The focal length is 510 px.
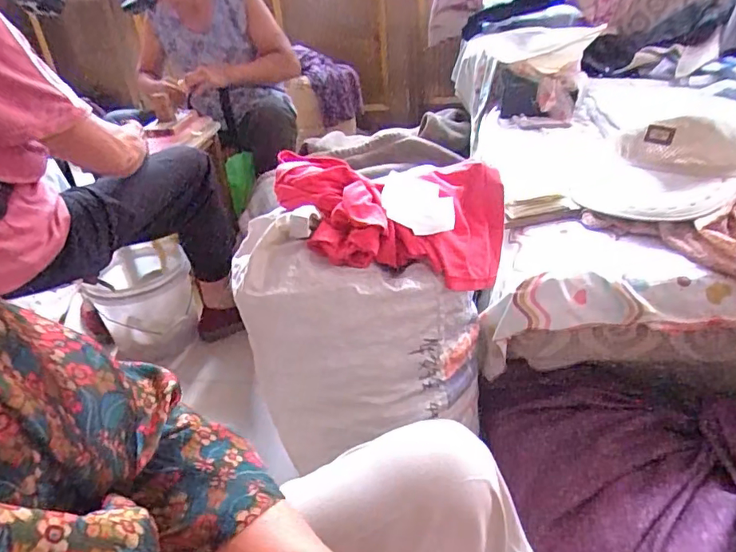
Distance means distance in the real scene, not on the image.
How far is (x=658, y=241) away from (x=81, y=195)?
941 millimetres

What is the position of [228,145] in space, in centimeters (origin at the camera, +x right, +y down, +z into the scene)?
(-45.0, -42.2, 166.0)

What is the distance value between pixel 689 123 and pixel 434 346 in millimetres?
558

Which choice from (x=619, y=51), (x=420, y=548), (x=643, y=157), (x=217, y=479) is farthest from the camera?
(x=619, y=51)

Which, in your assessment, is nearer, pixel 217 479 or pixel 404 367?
pixel 217 479

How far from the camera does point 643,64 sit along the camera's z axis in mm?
1575

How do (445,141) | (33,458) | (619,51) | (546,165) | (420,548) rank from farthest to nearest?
(619,51), (445,141), (546,165), (420,548), (33,458)

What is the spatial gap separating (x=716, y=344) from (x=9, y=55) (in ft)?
3.43

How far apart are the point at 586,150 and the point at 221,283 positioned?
3.179ft

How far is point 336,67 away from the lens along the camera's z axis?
2.10 m

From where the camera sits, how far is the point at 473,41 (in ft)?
5.33

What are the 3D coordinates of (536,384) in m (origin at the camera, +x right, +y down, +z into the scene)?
(0.289, 0.187, 0.883)

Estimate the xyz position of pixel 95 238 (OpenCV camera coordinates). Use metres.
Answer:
(-0.483, -0.067, 0.909)

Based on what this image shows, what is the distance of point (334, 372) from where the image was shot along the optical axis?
2.177ft

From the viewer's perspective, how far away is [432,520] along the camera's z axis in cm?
39.4

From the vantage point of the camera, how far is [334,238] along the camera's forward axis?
62.6 centimetres

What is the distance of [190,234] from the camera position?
1140mm

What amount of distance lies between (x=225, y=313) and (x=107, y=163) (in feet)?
1.84

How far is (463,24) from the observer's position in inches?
80.76

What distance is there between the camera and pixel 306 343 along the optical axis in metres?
0.65

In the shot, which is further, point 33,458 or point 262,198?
point 262,198

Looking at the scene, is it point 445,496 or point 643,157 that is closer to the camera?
point 445,496

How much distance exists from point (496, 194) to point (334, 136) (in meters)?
1.13
